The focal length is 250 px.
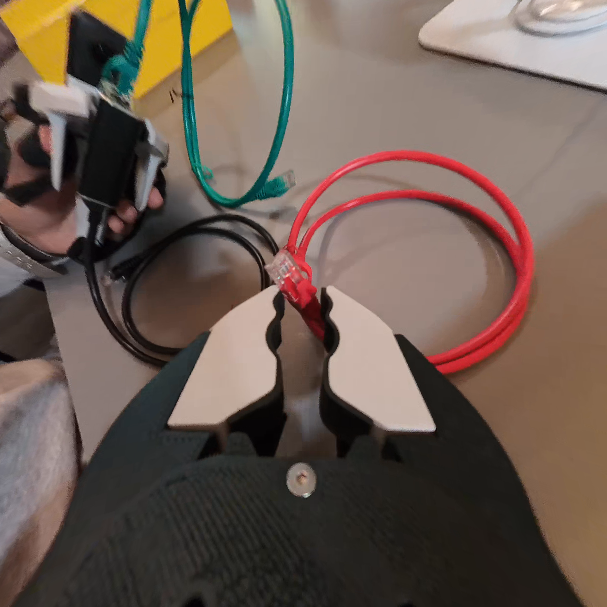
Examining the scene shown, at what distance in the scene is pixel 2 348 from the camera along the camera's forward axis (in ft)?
4.268

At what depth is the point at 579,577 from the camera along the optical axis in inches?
4.29

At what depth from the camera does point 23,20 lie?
39.4cm

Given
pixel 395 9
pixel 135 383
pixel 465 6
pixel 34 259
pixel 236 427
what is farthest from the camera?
pixel 395 9

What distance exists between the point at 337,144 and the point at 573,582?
321mm

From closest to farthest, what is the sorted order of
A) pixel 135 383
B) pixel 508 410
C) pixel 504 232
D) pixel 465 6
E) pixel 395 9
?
pixel 508 410 → pixel 504 232 → pixel 135 383 → pixel 465 6 → pixel 395 9

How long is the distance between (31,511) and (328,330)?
0.281m

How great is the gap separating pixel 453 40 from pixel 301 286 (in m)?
0.337

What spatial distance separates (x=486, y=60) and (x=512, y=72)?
2.8 centimetres

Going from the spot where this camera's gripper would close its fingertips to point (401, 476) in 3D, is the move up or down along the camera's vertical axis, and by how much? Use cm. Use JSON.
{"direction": "down", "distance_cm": 4.2}

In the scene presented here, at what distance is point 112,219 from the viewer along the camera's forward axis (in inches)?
8.15

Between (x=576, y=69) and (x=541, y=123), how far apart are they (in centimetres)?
6.1

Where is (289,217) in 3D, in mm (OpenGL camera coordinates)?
(-13, 78, -230)

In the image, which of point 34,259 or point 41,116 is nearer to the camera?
point 41,116

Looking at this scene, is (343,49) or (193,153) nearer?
(193,153)

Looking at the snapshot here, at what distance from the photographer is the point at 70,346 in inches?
9.14

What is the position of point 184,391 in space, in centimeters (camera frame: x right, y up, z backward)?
(-3.4, -2.5, -7.2)

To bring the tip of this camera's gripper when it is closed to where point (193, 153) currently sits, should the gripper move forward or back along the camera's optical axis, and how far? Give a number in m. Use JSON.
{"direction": "forward", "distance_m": 0.124}

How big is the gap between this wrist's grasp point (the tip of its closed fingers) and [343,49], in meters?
0.353

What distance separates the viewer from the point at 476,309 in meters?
0.162

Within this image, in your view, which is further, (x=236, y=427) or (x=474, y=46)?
(x=474, y=46)

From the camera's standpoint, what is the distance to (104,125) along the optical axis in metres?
0.137

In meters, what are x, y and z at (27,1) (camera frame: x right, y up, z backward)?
(-0.418, 0.456, -0.385)

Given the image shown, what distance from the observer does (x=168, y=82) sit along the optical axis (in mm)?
394

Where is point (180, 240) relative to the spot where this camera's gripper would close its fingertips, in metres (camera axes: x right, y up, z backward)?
(-0.122, 0.056, -0.107)

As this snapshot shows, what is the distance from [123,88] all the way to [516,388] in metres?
0.283

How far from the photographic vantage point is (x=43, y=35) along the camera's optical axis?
11.77 inches
